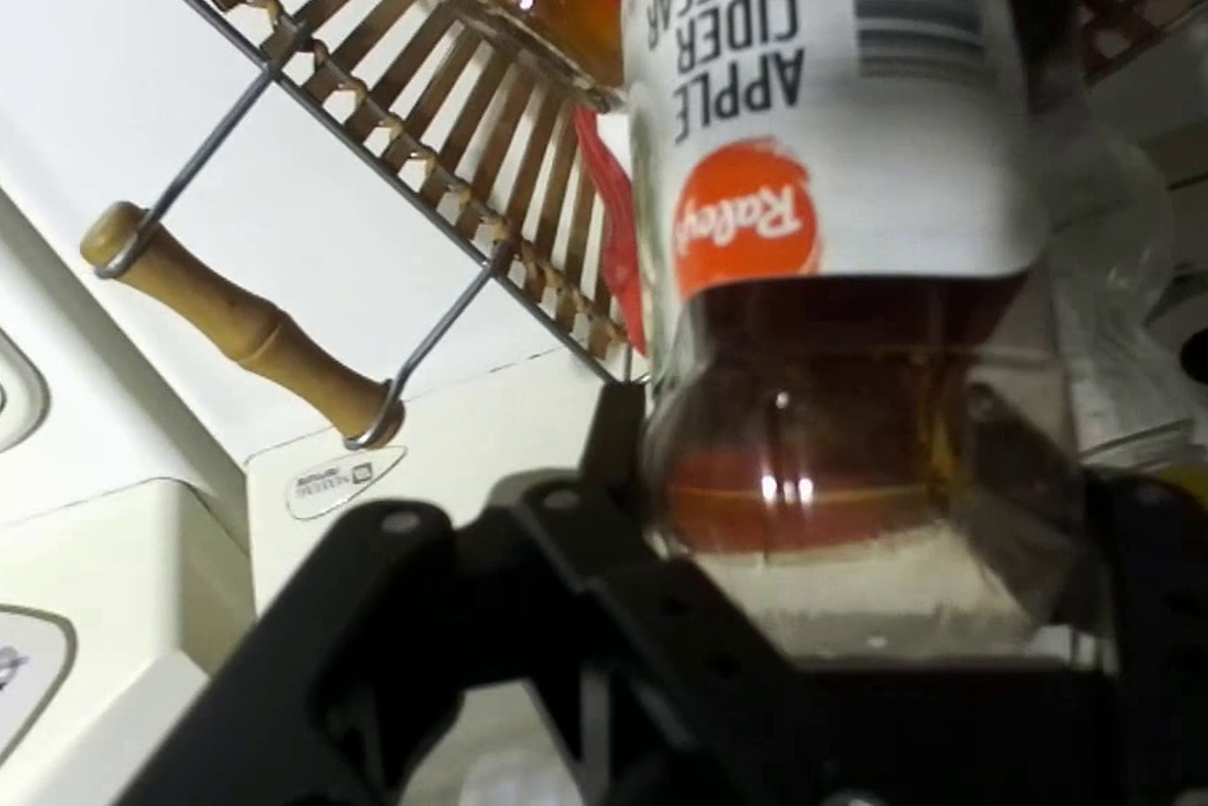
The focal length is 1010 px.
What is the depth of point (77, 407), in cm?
47.8
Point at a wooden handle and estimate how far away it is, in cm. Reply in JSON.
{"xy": [237, 316], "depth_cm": 28.9}
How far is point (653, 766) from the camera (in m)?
0.086
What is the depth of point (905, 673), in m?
0.096
